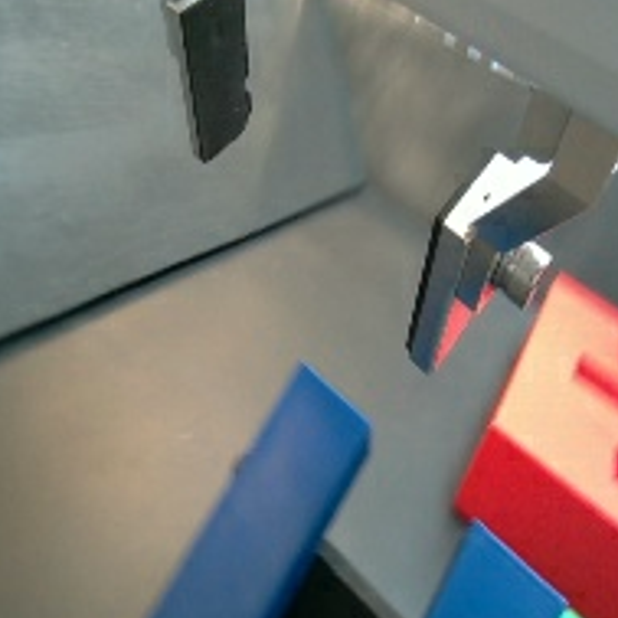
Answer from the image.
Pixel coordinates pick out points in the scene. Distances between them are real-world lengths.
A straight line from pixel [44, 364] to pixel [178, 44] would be 7 inches long.
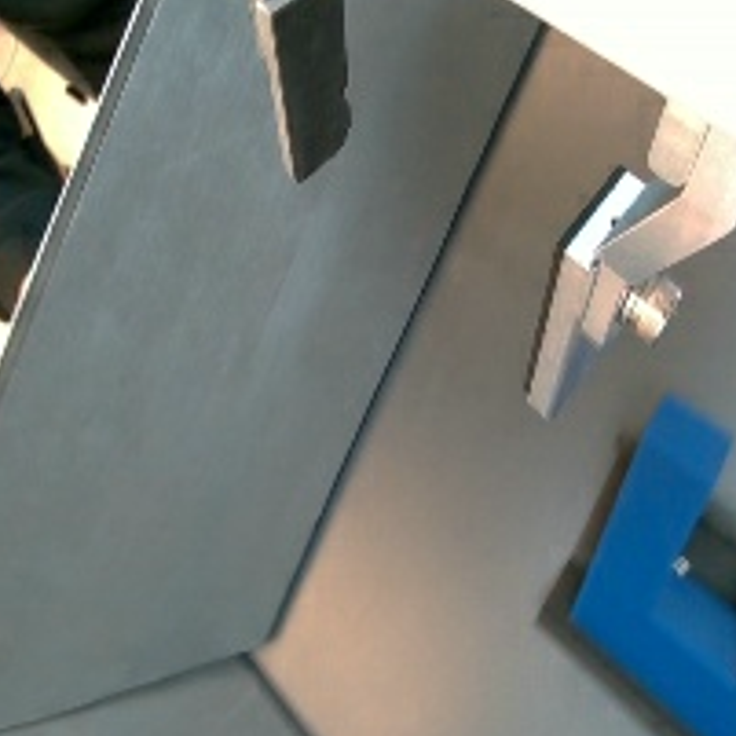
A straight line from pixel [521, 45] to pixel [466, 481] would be 9 inches long.
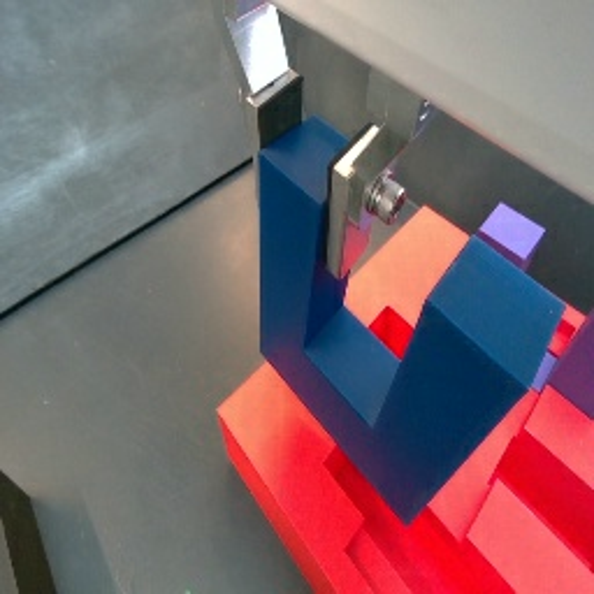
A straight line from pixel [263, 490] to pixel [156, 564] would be 3 inches long.
